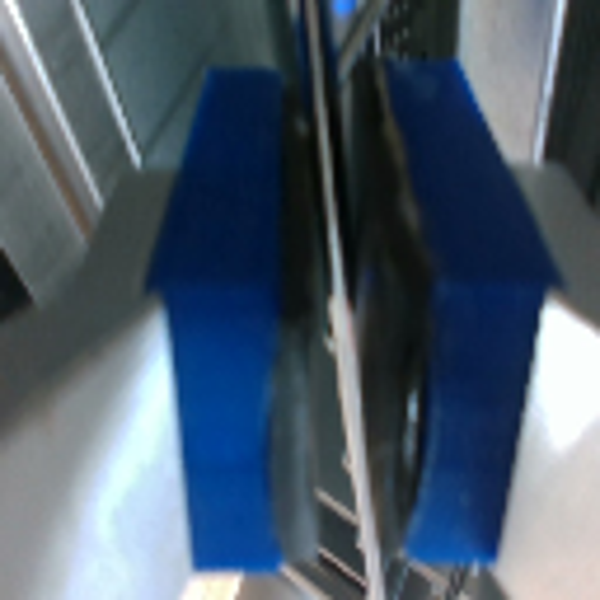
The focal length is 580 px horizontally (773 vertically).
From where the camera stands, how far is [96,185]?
0.123m

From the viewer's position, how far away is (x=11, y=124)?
0.109 metres

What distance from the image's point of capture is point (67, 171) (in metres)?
0.119

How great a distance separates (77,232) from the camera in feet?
0.415

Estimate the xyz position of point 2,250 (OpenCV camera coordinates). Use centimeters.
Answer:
(-5.8, -0.7, 11.4)

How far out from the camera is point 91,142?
0.400ft

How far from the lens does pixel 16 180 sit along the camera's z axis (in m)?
0.112

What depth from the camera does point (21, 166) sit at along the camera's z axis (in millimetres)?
112

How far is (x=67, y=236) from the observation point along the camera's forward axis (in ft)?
0.411

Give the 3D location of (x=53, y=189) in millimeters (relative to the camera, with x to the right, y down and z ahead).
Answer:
(-50, -17, 119)

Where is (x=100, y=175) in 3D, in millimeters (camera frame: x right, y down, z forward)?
(-43, -20, 124)

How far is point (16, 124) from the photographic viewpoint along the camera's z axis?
4.32 inches
